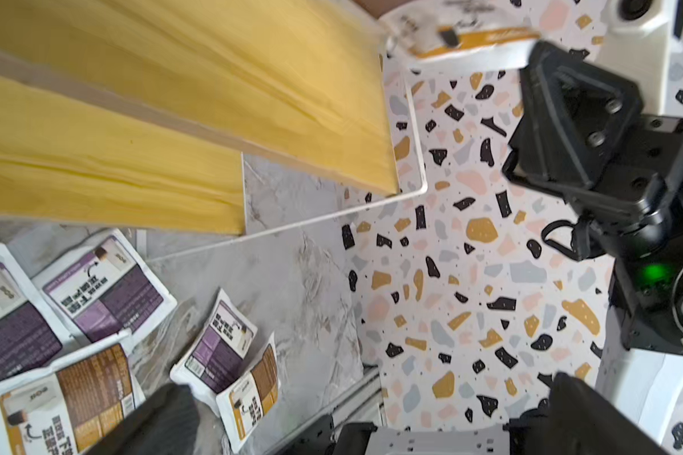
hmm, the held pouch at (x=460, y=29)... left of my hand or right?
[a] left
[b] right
b
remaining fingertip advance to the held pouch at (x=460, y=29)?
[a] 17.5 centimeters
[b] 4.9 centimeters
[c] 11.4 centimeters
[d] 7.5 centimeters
c
